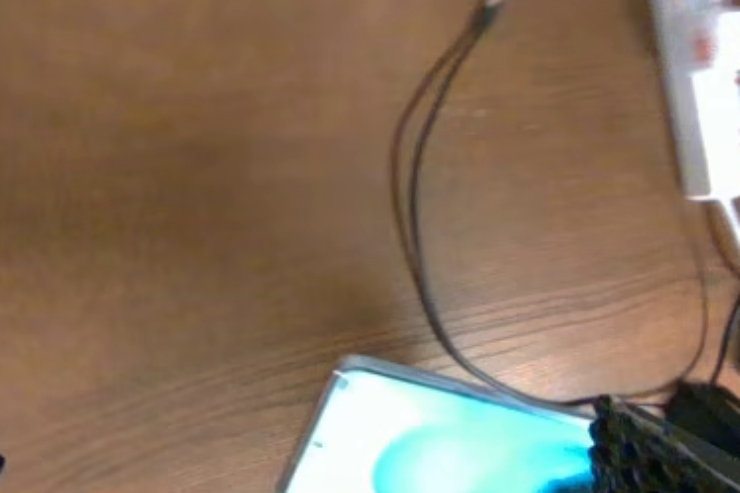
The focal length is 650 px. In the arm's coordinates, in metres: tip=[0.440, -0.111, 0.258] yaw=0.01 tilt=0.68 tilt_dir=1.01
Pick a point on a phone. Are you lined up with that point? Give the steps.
Phone: at (434, 462)
Where the gripper would land, going straight down: (90, 321)
Offset right in the picture ~ 0.101 m
Offset up in the picture ~ -0.040 m
Picture right, in the arm's axes = (cos(yaw), sin(yaw)) = (cos(0.01), sin(0.01)) = (1.000, 0.010)
Picture up, in the arm's axes = (-sin(yaw), cos(yaw)) = (-0.010, 1.000)
Move = offset right * picture right + offset up * picture up = 0.101 * (1.000, 0.010) + (-0.040) * (-0.010, 1.000) = (0.101, -0.039) m
New position = tip + move = (0.440, -0.111) + (0.101, -0.039) = (0.541, -0.150) m
Length of the move = sqrt(0.101**2 + (-0.039)**2) = 0.108 m
Lined up (within 0.02 m)? 0.108 >= 0.02, so no
